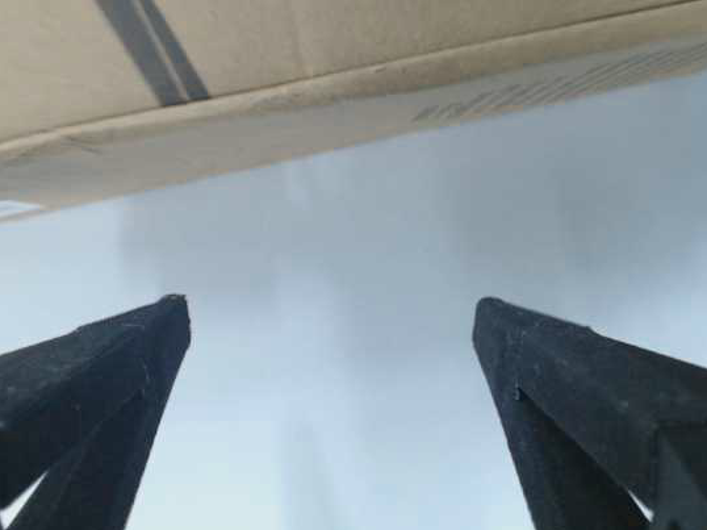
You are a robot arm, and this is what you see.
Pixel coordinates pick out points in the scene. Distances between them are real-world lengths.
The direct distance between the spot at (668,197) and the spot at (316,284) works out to 0.120 meters.
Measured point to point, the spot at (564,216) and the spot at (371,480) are 0.107 meters apart.
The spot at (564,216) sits 0.283 meters from the camera.
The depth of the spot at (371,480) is 0.279 meters.
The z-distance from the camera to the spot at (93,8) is 0.144 meters.
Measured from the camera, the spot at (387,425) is 0.279 meters away.
